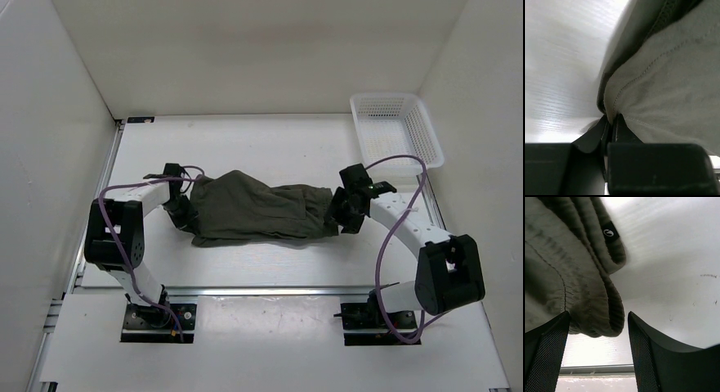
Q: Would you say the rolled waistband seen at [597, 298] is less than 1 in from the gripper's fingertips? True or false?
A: True.
